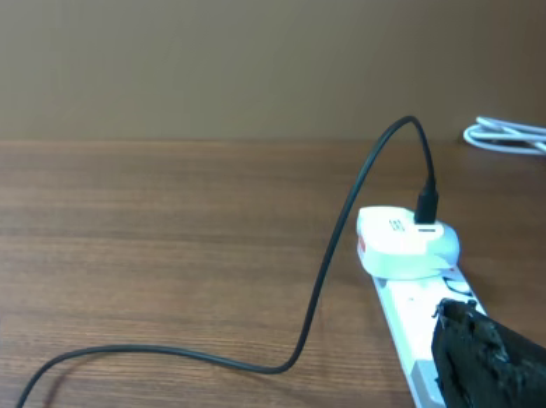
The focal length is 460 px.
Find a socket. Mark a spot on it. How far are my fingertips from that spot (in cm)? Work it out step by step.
Where the fingertips would meet: pixel (215, 321), depth ≈ 9.5 cm
Socket: pixel (410, 282), depth ≈ 33.2 cm
Ahead = object depth - fingertip depth = 33.2 - 9.5 = 23.7 cm
Right of the fingertips ≈ 14.3 cm
Down from the fingertips ≈ 5.9 cm
Straight-line distance = √(ahead² + right² + down²) = √(23.7² + 14.3² + 5.9²) = 28.3 cm
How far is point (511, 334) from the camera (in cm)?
7.6
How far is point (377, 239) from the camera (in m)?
0.339
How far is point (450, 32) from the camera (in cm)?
57.8
